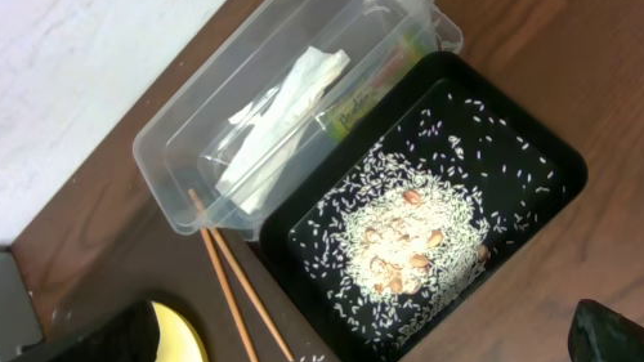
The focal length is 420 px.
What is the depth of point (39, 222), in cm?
61.0
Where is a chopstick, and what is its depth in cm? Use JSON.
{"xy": [282, 347], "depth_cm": 43.2}
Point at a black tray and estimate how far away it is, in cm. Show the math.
Location: (443, 81)
Edges: (302, 312), (520, 107)
Size in the image = sqrt((520 - 302)**2 + (312 - 107)**2) = 299 px
Real size ~ 28.8 cm
Depth = focal length * real size / size in the image = 420 * 28.8 / 299 = 40.5 cm
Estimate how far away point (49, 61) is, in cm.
47.8
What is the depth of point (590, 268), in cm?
35.0
